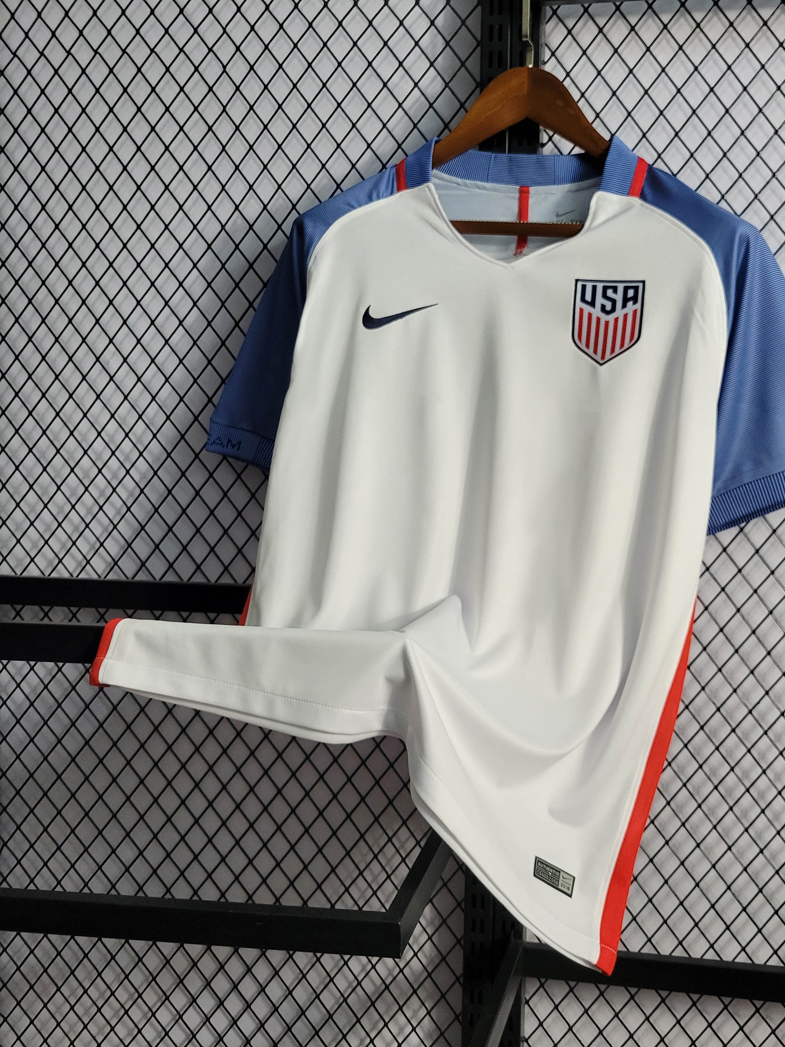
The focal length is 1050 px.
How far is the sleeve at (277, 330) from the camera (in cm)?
97.0
